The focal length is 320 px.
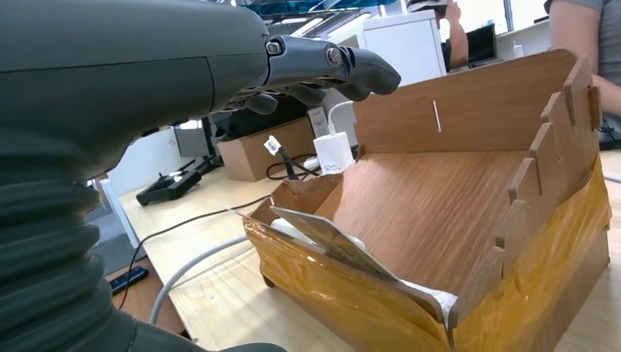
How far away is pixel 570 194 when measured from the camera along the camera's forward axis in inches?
6.63
